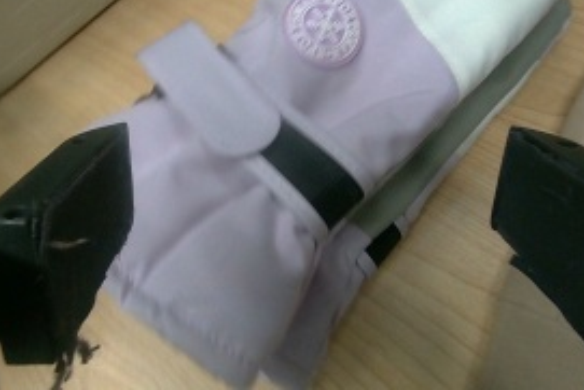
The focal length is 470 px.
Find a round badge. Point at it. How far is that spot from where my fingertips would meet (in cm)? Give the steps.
Where the fingertips would meet: at (303, 158), depth ≈ 11.2 cm
Round badge: at (322, 24), depth ≈ 16.3 cm
Forward = object depth - fingertip depth = 16.3 - 11.2 = 5.1 cm
Right of the fingertips ≈ 1.1 cm
Down from the fingertips ≈ -4.4 cm
Total distance = sqrt(forward^2 + right^2 + down^2) = sqrt(5.1^2 + 1.1^2 + (-4.4)^2) = 6.8 cm
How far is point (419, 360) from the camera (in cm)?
17.0
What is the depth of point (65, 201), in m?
0.069
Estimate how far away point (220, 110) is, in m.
0.155
